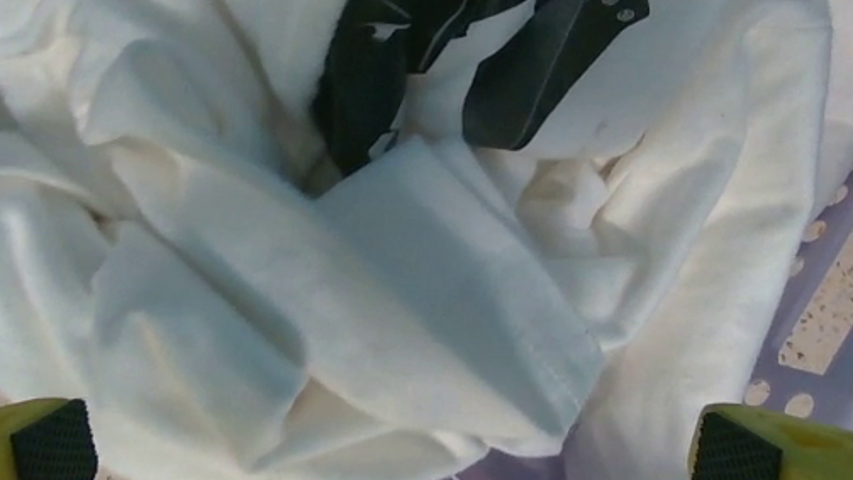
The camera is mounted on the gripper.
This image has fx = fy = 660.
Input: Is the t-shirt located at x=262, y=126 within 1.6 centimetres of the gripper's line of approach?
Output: no
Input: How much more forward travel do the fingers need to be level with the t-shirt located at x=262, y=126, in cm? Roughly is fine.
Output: Still 6 centimetres.
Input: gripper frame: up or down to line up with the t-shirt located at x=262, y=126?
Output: Go up.
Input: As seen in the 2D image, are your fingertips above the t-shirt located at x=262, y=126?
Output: No.
